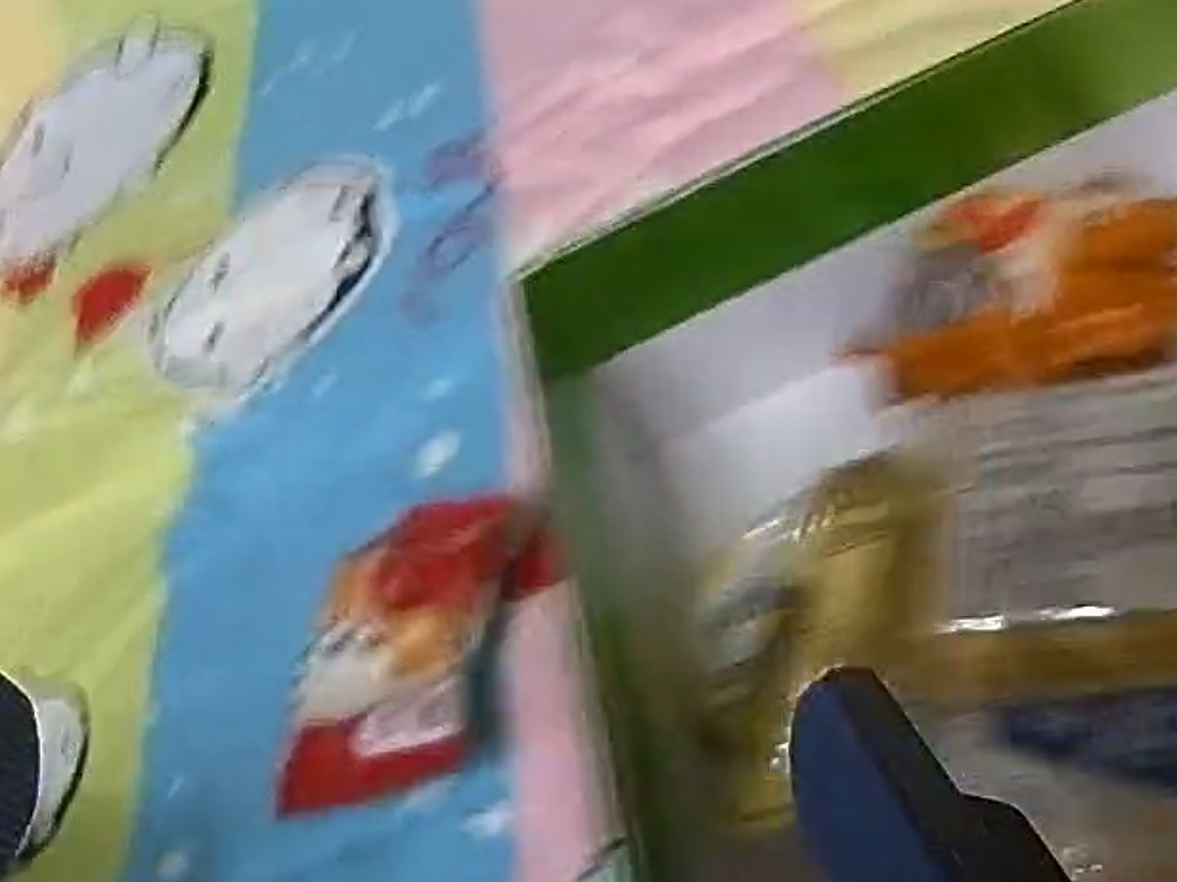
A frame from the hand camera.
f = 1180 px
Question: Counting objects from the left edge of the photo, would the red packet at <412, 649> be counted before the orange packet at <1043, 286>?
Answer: yes

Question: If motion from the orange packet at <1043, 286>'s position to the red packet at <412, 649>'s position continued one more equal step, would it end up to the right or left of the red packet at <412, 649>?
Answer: left

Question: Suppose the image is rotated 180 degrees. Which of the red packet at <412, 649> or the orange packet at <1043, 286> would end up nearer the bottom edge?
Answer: the orange packet

